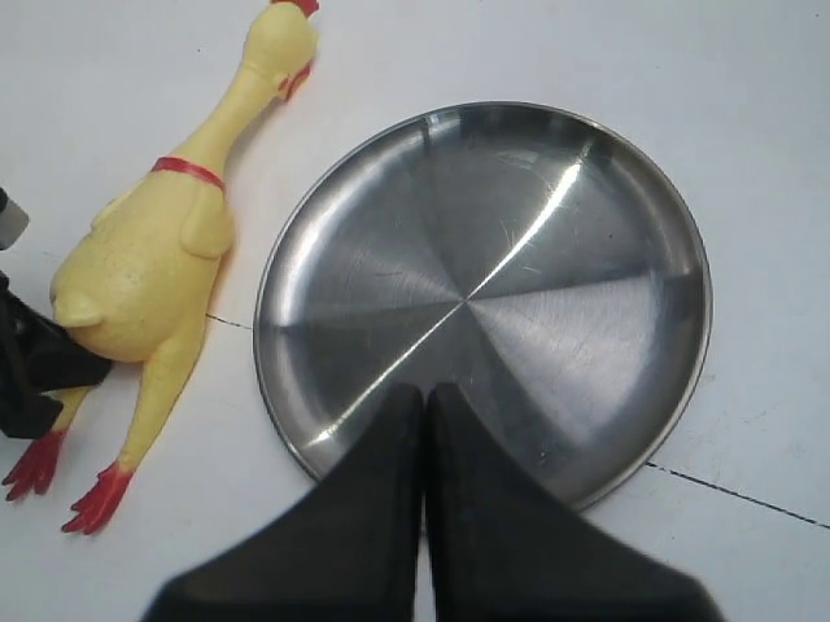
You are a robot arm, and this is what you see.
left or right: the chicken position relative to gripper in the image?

left

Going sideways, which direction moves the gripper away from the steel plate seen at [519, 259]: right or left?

left

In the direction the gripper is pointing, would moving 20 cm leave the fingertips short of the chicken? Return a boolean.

true

